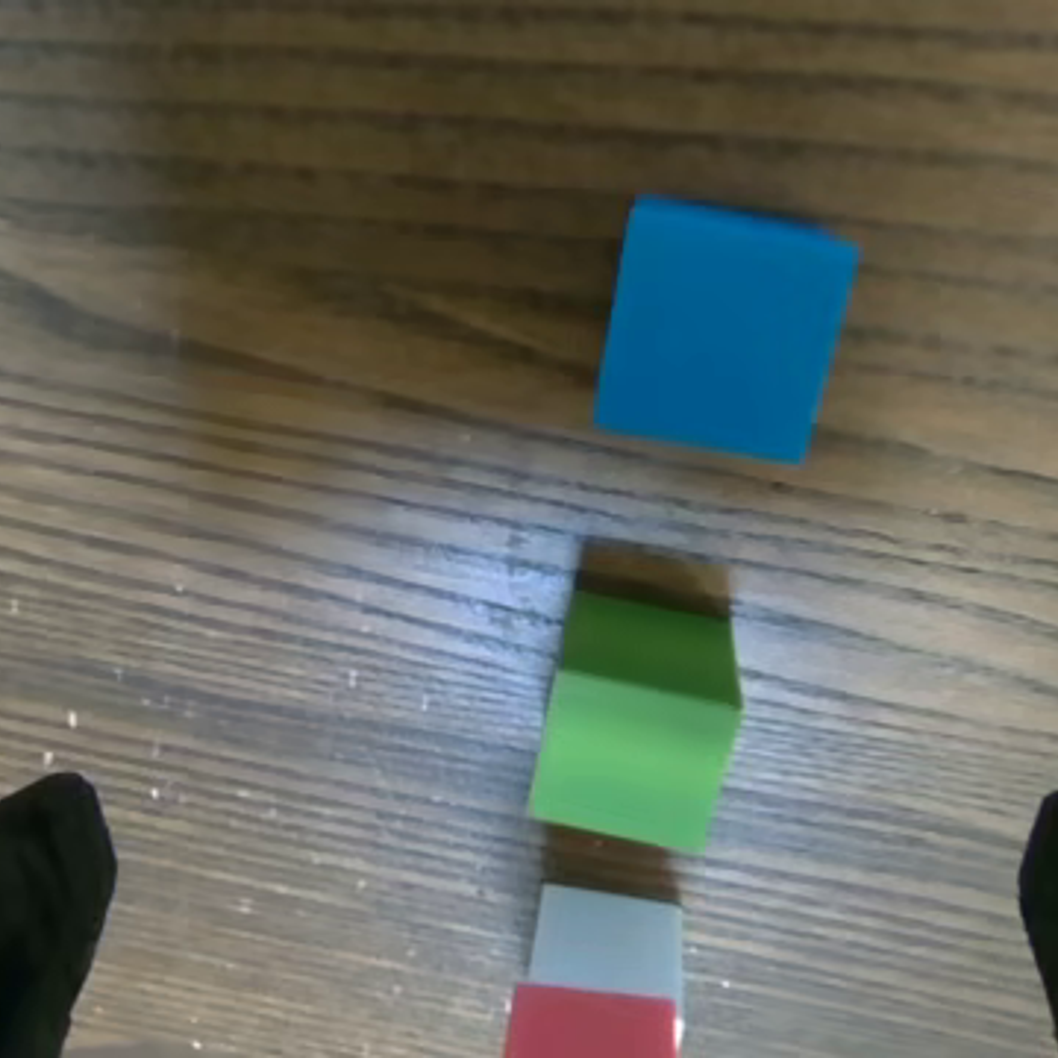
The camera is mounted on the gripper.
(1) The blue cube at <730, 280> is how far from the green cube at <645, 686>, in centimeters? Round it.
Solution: 5
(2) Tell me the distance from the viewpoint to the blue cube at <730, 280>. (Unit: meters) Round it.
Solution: 0.11
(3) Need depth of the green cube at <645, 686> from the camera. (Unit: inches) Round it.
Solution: 5
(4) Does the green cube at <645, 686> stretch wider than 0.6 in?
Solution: yes
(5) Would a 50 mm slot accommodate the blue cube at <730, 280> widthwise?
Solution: yes
